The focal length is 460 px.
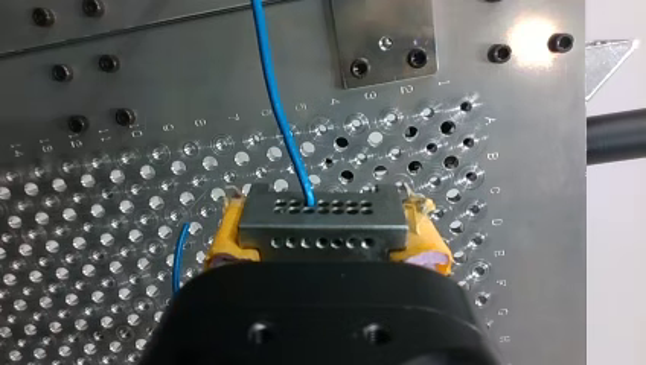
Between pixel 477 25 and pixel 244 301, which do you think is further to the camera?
pixel 477 25

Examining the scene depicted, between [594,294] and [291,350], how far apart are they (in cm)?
32.0

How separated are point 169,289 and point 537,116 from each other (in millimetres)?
257

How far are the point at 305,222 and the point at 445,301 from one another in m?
0.046

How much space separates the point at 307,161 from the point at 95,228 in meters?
0.148

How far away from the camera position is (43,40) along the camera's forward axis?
26.9 cm

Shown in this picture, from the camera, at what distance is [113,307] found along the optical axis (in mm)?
320

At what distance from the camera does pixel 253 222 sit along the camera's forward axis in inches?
4.63

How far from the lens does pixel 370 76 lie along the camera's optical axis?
0.257 meters

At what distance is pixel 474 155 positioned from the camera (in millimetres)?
278

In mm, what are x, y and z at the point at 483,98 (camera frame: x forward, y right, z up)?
(269, 93, 57)

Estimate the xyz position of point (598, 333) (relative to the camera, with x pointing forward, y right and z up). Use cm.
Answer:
(33.3, 19.7, -10.0)

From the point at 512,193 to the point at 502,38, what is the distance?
9.3cm

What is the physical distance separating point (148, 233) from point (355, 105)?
15.7cm

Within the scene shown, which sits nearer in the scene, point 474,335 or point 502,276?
point 474,335

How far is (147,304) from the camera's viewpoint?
31.7cm

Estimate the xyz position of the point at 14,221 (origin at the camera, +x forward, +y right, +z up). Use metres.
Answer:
(0.308, -0.208, -0.017)

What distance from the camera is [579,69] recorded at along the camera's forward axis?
0.848 feet

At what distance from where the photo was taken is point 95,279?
0.313 m

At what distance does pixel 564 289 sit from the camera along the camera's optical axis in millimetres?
300

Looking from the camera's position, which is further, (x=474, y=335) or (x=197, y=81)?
(x=197, y=81)
